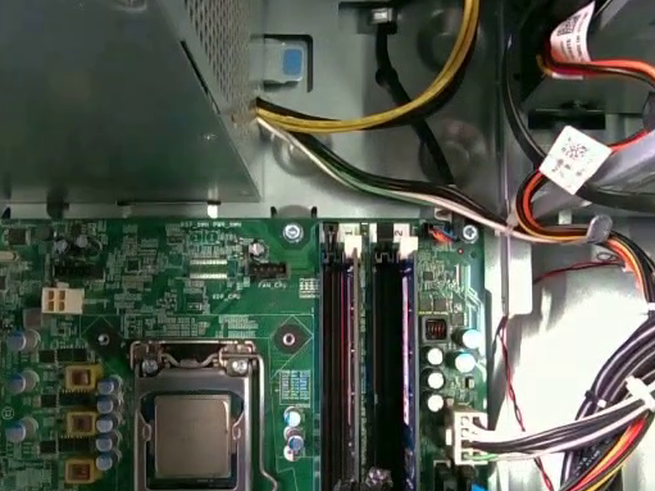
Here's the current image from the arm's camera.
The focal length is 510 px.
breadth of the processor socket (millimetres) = 30
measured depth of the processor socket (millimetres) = 198
